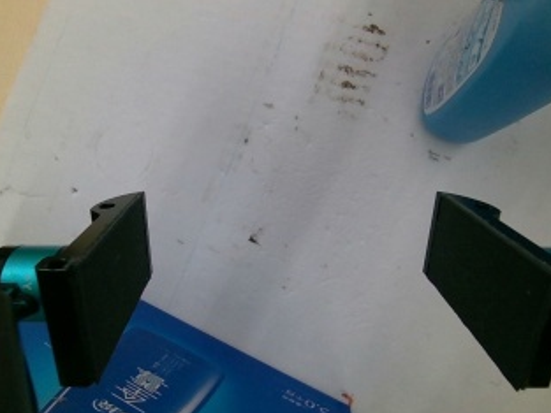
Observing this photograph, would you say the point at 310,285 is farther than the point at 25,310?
Yes

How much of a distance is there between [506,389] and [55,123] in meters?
0.400

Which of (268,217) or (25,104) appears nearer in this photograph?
(268,217)

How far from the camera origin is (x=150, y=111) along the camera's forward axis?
30.2 centimetres

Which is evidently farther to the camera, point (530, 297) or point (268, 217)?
point (268, 217)

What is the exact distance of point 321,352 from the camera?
285 millimetres

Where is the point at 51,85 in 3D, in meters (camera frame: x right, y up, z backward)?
(-0.189, 0.103, -0.312)

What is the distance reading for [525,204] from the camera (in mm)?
275

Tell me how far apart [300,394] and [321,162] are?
6.51 inches

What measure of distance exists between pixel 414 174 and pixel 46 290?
0.261 m

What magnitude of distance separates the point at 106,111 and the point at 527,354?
316 millimetres

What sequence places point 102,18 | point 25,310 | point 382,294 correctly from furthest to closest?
point 102,18, point 382,294, point 25,310

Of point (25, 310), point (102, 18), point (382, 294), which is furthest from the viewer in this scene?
point (102, 18)

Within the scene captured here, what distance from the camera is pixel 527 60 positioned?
0.517 ft

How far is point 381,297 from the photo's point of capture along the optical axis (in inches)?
11.11

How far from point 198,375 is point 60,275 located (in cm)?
18.1

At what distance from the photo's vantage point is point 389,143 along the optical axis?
0.284m

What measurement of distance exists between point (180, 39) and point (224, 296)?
206 mm

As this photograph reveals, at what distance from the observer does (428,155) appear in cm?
28.1

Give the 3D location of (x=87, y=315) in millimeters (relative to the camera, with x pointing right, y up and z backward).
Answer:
(-36, -21, -70)

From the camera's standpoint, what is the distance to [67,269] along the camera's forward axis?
0.218 ft

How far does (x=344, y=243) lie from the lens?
28.5cm

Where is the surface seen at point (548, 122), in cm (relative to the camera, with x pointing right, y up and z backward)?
(19.0, 5.9, -27.5)
